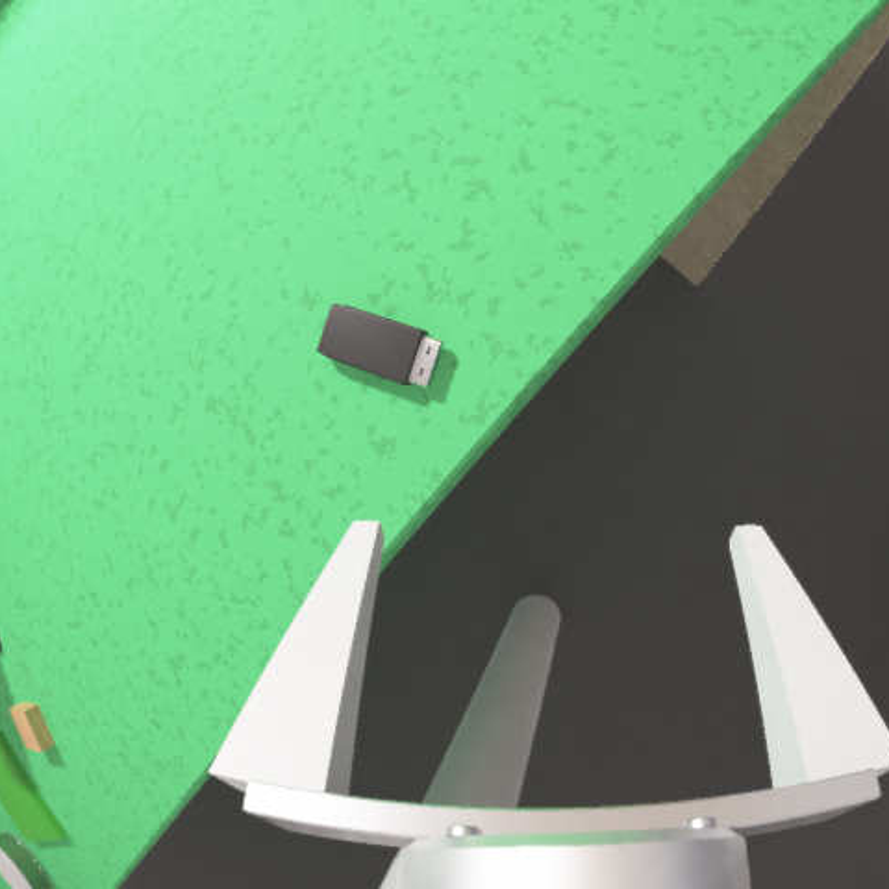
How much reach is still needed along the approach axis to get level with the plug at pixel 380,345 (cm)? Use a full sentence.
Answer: Moving straight along its axis, the tool tip reaches the level of the plug at pixel 380,345 after 10 cm.
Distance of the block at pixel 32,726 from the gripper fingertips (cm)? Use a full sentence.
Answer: From the fingertips, the distance to the block at pixel 32,726 comes to 44 cm.
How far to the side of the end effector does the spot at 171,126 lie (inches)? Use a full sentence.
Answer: Lining my fingers up with the spot at 171,126 takes a sideways move of 8 in left.
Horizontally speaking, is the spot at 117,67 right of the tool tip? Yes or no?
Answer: no
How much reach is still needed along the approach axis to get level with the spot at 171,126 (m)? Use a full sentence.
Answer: Measured along the approach axis, the fingertips are short of the spot at 171,126 by 0.20 m.
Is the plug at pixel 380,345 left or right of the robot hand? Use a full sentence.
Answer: With respect to the fingers, the plug at pixel 380,345 is located on the left.
